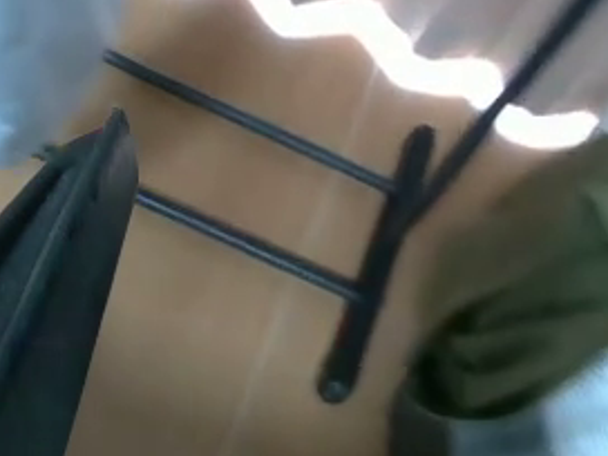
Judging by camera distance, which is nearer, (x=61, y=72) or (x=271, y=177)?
(x=61, y=72)

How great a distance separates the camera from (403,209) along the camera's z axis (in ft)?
2.843

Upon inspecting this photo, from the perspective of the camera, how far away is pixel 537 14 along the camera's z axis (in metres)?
0.926

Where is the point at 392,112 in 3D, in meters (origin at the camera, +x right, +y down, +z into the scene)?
(0.118, -0.154, 0.953)

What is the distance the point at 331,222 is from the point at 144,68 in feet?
0.961

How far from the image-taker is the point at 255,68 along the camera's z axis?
91.6cm

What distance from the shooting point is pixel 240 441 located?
0.767 meters

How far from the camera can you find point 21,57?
58.4 centimetres

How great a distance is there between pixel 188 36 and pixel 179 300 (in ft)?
1.108

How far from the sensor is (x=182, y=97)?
874 mm

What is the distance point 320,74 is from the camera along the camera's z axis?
93.8 cm

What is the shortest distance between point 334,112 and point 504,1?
268mm

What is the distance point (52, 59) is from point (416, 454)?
50.0cm

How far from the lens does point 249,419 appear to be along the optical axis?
2.550 feet

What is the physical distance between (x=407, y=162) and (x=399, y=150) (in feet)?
0.066

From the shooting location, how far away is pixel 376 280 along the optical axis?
84.3cm

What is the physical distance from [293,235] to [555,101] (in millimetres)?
471

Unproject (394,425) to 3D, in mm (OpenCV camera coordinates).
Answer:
(97, 209, 779)

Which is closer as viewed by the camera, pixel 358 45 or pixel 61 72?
pixel 61 72

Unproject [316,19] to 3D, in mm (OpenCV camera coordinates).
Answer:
(17, -287, 976)
